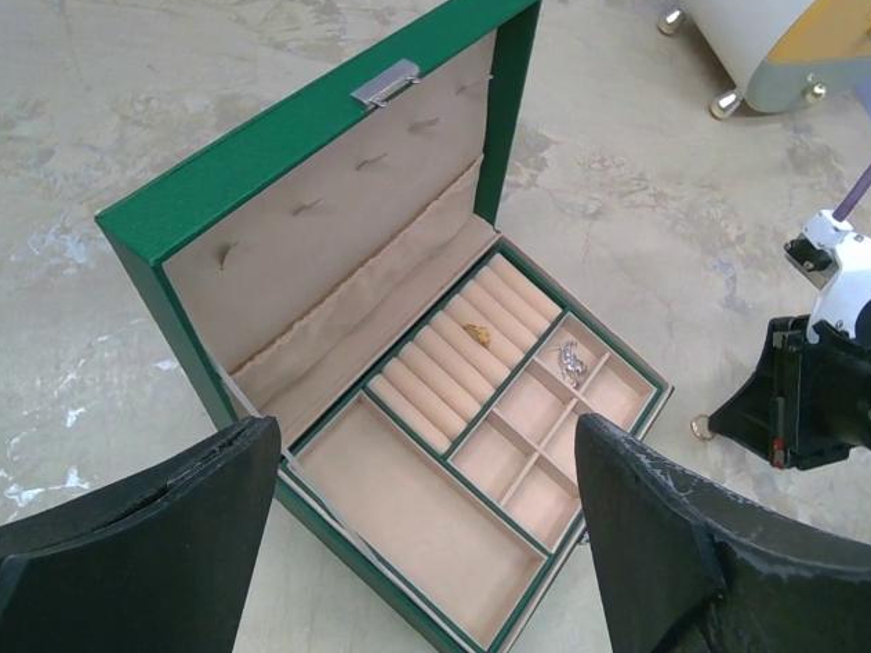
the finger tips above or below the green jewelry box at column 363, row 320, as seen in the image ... below
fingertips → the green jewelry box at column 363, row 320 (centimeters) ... 22.6
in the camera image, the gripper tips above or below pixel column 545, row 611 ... above
